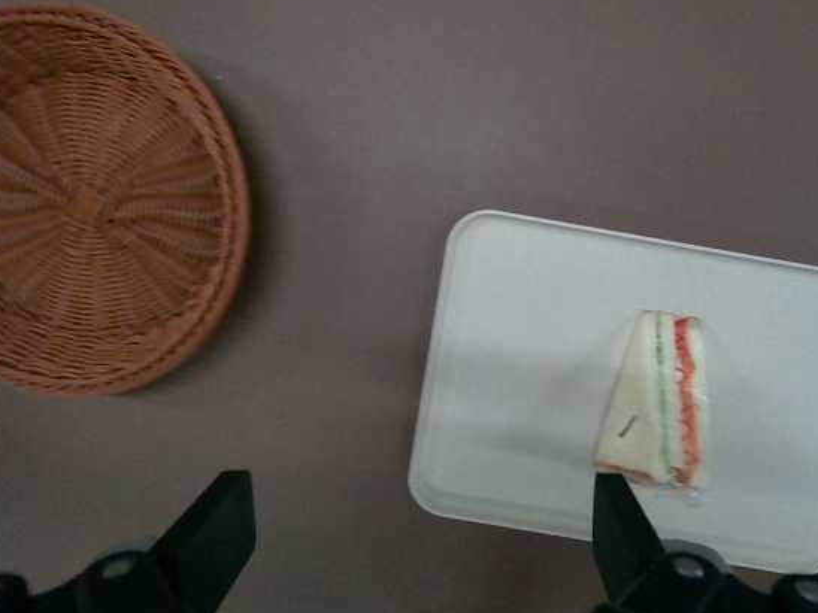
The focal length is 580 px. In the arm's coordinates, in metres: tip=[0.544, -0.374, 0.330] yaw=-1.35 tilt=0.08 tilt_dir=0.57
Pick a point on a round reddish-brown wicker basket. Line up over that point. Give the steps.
Round reddish-brown wicker basket: at (120, 193)
Going straight down, the gripper lands at: (466, 323)
Offset right in the picture ~ -0.279 m
Offset up in the picture ~ 0.111 m
Picture right, in the arm's axes = (cos(yaw), sin(yaw)) = (cos(-1.35), sin(-1.35)) = (0.219, -0.976)
Picture up, in the arm's axes = (-sin(yaw), cos(yaw)) = (0.976, 0.219)
Move = offset right * picture right + offset up * picture up = -0.279 * (0.219, -0.976) + 0.111 * (0.976, 0.219) = (0.047, 0.297) m
Target = tip + move = (0.544, -0.374) + (0.047, 0.297) = (0.591, -0.077) m
Length of the move = sqrt(0.047**2 + 0.297**2) = 0.301 m
Already lined up (within 0.02 m)? 0.301 >= 0.02, so no
